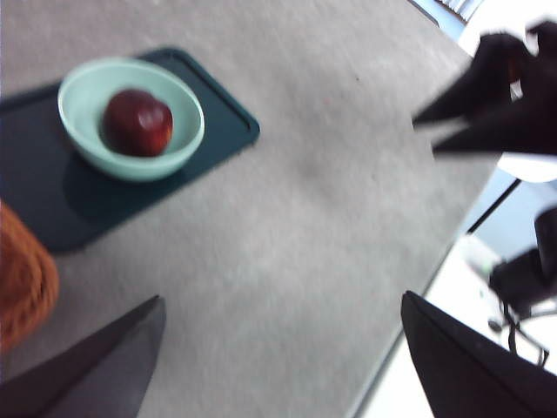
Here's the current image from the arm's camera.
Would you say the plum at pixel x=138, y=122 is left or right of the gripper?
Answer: left
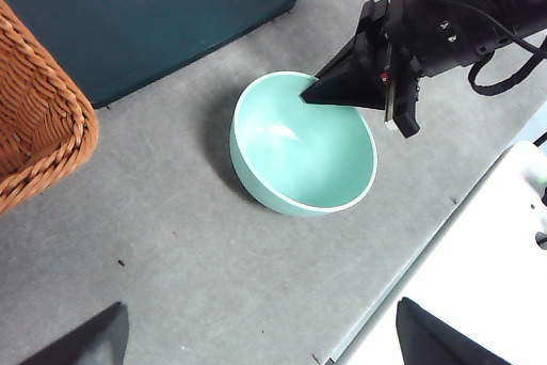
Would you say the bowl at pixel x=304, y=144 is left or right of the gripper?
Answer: right
